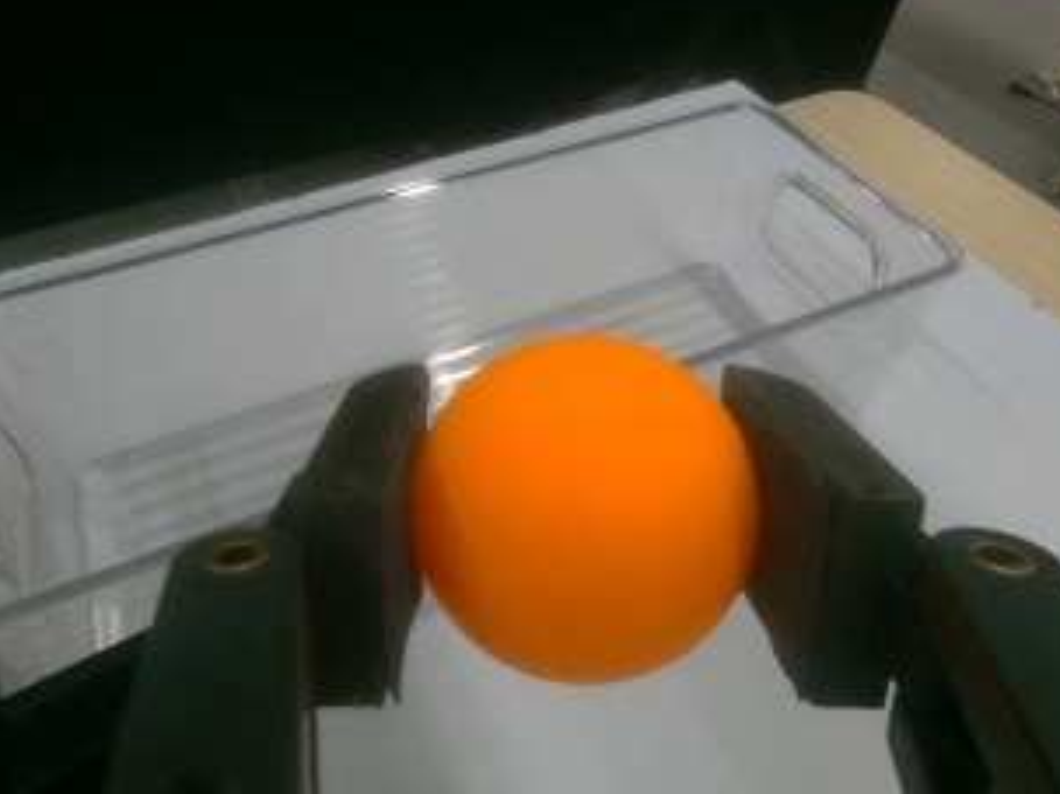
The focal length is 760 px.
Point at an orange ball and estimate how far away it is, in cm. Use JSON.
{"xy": [582, 491], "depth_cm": 6.7}
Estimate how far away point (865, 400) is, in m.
0.252
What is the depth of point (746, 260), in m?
0.297
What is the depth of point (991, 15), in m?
2.095
